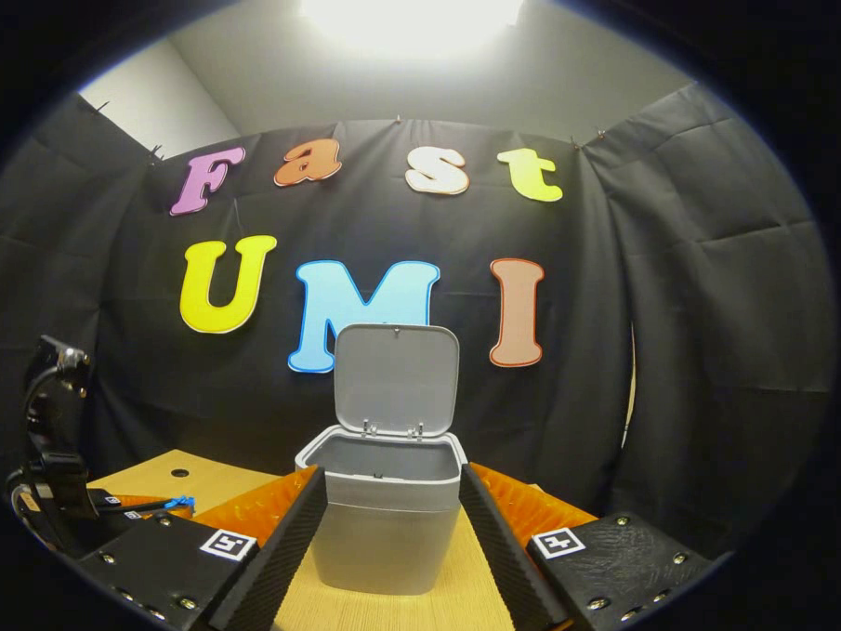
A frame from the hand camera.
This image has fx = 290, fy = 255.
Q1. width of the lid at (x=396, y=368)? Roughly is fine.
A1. 19 cm

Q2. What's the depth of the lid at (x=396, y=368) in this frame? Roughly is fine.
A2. 45 cm

